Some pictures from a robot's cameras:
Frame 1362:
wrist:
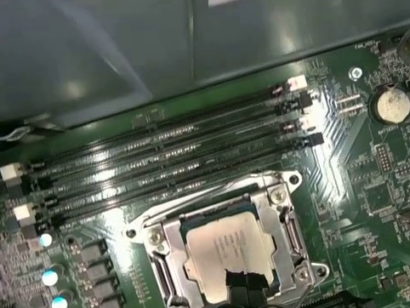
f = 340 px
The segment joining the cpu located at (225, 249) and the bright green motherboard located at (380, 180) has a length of 9.9 centimeters.
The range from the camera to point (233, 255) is 18.1 centimeters.
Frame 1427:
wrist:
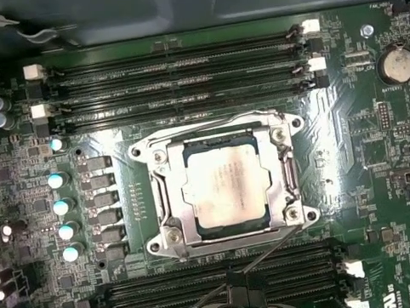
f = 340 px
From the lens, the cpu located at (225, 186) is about 19.1 centimeters away.
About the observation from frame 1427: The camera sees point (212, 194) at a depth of 19.1 centimeters.
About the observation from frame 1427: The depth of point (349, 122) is 19.9 centimeters.
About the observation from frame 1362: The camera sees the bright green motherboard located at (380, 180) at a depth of 19.1 centimeters.
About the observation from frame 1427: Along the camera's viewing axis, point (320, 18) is 19.7 centimeters out.
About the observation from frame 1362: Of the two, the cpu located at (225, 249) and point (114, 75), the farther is the cpu located at (225, 249).
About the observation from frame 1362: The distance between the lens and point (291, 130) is 18.0 centimeters.
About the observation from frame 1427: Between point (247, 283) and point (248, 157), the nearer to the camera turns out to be point (247, 283).
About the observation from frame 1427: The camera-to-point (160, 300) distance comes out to 19.7 centimeters.
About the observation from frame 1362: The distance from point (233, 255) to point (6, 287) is 12.4 centimeters.
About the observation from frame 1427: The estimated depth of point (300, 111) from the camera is 19.8 centimeters.
